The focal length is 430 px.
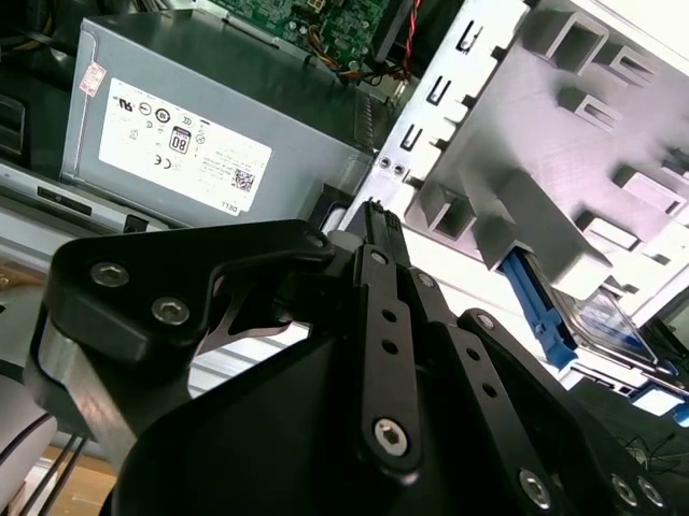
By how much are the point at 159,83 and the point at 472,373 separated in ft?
0.593

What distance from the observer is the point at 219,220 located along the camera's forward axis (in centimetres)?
22.5

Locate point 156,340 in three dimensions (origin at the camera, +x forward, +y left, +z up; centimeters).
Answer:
(6.9, 3.0, -1.4)

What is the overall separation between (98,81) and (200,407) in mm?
185

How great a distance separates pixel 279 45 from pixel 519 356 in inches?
11.54

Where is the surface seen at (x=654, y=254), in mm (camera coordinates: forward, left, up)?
(408, -301, 1)

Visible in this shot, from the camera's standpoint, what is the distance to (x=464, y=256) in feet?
1.369

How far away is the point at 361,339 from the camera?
8.3cm

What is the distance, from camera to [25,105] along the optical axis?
198 millimetres

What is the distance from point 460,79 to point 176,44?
0.138 meters

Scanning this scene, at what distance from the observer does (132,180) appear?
8.43 inches

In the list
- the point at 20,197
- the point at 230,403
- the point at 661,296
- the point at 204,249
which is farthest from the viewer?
the point at 661,296

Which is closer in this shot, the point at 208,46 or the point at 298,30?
the point at 208,46

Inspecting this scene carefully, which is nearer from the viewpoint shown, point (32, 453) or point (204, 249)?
point (204, 249)

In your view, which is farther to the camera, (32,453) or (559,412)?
(32,453)

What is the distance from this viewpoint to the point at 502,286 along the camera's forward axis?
435mm

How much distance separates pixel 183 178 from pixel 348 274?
134mm

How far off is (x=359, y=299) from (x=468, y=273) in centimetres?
35.3

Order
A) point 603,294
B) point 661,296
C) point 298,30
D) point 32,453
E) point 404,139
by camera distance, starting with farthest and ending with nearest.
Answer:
1. point 661,296
2. point 32,453
3. point 603,294
4. point 298,30
5. point 404,139

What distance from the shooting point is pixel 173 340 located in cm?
7.0

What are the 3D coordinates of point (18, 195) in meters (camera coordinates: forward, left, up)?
(0.211, 0.162, 0.030)

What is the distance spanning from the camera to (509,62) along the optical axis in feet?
1.045

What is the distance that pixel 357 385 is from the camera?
0.071m
